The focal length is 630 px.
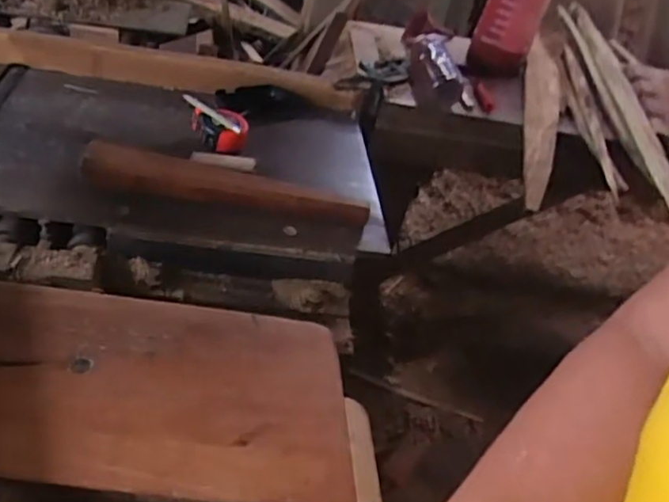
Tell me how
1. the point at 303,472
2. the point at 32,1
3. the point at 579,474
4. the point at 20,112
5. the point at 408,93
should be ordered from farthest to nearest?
the point at 408,93 → the point at 32,1 → the point at 20,112 → the point at 303,472 → the point at 579,474

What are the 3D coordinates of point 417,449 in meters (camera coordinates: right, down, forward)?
(0.183, 0.466, 1.566)

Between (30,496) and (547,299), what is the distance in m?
1.973

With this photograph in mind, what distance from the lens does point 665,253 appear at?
2.553 meters

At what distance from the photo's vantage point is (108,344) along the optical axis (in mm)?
482

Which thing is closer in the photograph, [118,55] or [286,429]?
[286,429]

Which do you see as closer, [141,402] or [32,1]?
[141,402]

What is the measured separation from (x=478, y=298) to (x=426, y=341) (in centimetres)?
29.2

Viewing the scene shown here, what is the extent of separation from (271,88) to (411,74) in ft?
2.437

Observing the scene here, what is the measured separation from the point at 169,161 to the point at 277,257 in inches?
7.05

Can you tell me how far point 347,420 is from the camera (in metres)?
0.488

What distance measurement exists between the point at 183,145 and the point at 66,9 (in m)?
0.716

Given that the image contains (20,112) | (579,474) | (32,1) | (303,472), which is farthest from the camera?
(32,1)

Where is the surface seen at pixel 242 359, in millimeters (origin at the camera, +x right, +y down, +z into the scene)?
(-77, 89, 512)

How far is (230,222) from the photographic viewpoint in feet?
2.413

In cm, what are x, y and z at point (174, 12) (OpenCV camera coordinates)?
(-38.9, -58.1, 146.4)

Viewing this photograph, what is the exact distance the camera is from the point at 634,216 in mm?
2641

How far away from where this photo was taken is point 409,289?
1937mm

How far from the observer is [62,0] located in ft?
4.307

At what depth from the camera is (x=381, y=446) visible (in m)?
1.525

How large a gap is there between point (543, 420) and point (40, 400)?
0.328 meters

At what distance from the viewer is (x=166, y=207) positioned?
72.7cm
